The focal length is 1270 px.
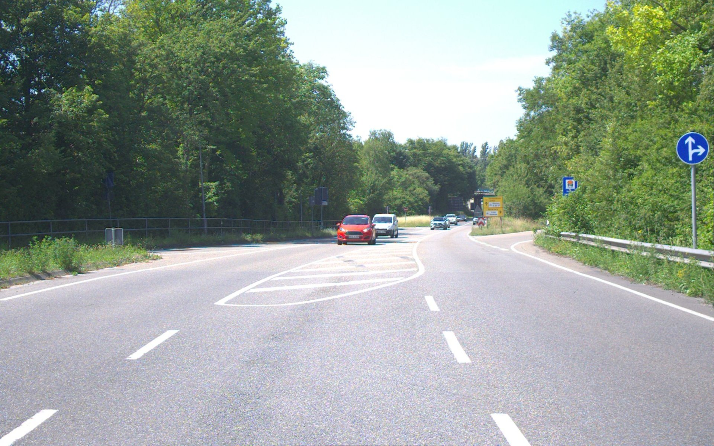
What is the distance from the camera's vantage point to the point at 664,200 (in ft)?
100

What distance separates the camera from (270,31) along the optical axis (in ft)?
243

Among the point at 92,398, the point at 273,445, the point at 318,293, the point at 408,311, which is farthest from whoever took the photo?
the point at 318,293

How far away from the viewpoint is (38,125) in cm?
5517

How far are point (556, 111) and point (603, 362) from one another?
2143 inches

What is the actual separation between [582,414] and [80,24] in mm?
52187

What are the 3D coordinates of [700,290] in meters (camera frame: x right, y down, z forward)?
(5.67, 1.17, 20.88)

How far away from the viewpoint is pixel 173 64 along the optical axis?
225ft

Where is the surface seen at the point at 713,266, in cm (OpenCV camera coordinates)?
(583, 77, 2066)

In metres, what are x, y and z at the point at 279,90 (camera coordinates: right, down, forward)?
(-4.27, -7.20, 72.24)

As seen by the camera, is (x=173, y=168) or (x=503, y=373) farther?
(x=173, y=168)

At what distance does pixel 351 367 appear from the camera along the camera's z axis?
11.6m

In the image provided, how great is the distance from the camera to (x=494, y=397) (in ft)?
32.5

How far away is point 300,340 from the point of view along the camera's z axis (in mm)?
14050

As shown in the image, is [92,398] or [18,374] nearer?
[92,398]

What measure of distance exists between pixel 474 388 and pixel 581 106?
45.2 m

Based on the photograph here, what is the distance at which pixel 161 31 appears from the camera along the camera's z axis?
70084 mm

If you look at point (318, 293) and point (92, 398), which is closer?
point (92, 398)

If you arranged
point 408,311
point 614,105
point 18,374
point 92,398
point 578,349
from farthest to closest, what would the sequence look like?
point 614,105 → point 408,311 → point 578,349 → point 18,374 → point 92,398

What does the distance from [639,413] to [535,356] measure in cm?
352

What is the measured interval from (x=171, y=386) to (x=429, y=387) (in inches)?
83.0

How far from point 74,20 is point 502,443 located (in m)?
51.8

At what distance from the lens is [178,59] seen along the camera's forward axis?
68.1 meters
